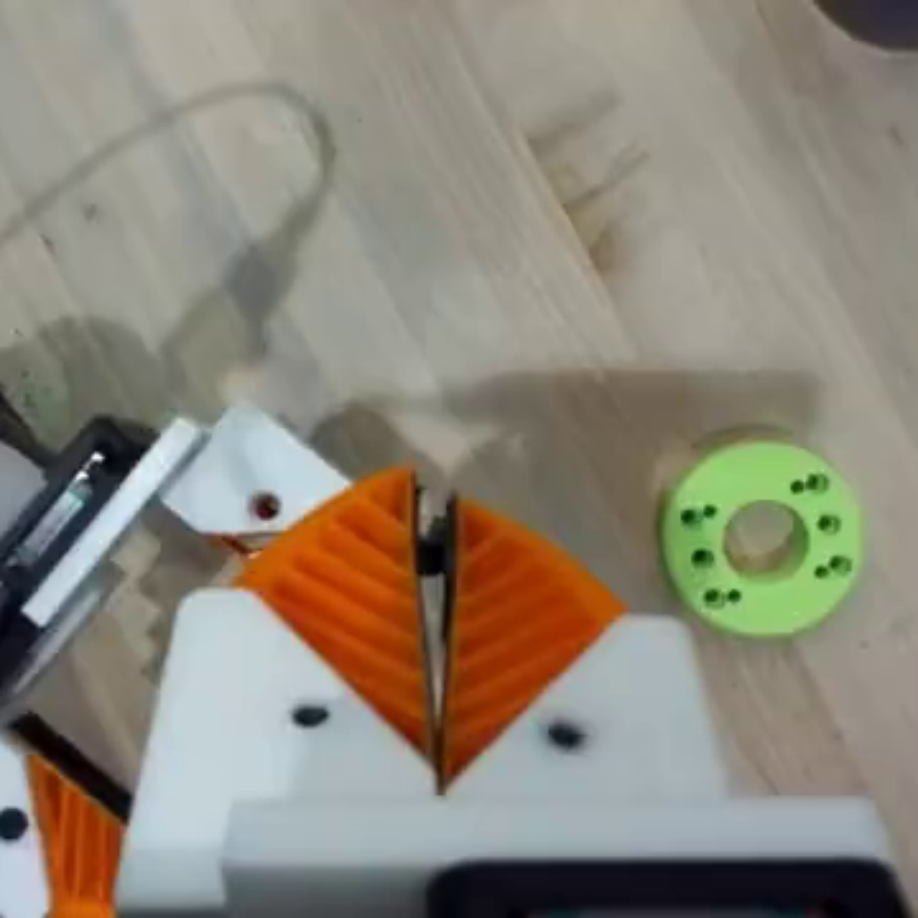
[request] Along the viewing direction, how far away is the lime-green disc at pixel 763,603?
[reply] About 42 cm.
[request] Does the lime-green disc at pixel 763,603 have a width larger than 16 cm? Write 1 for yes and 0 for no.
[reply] 0
